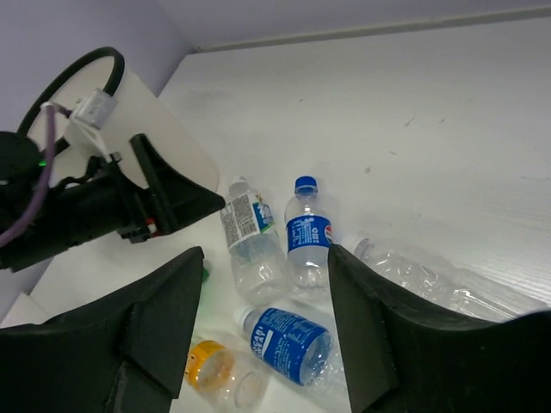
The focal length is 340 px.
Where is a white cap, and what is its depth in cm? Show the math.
Pixel: (239, 314)
Opposite edges: (236, 324), (247, 306)
Apparent size = √((247 − 236)² + (324 − 306)²) = 21 px
Actual size ≈ 2.5 cm
Distance = focal length × actual size ÷ apparent size = 340 × 2.5 ÷ 21 = 40.5 cm
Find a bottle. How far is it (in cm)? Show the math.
Pixel: (256, 254)
Opposite edges: (228, 246), (277, 235)
Apparent size = √((277 − 228)² + (246 − 235)²) = 50 px
Actual size ≈ 6.7 cm
Distance = focal length × actual size ÷ apparent size = 340 × 6.7 ÷ 50 = 45.6 cm
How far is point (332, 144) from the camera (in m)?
0.522
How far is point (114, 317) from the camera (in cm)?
7.4
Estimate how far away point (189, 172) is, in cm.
53.4
